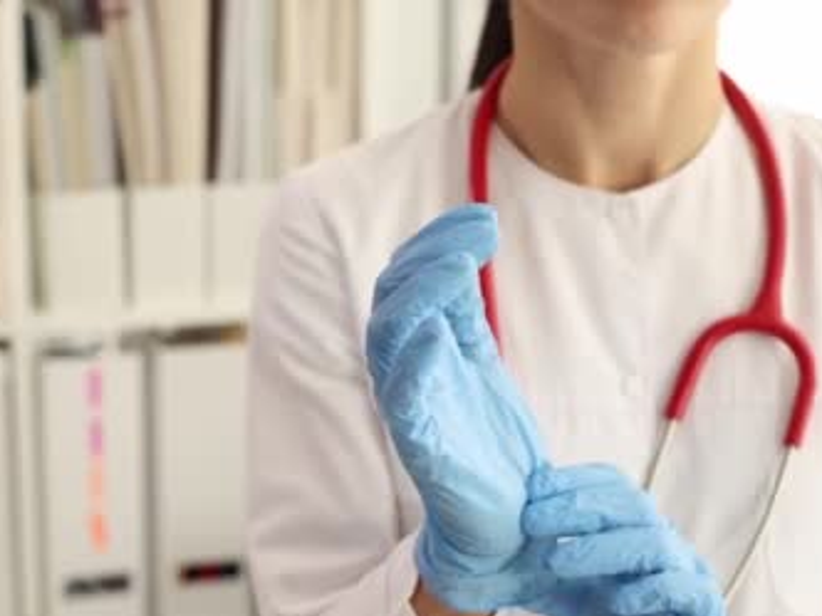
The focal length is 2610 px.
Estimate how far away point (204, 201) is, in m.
2.463
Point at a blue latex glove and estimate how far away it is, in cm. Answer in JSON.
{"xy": [456, 414], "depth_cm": 132.8}
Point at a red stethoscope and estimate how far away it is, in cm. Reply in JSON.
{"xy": [721, 330], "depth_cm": 152.0}
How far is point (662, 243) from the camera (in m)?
1.554
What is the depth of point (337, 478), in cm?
152.3
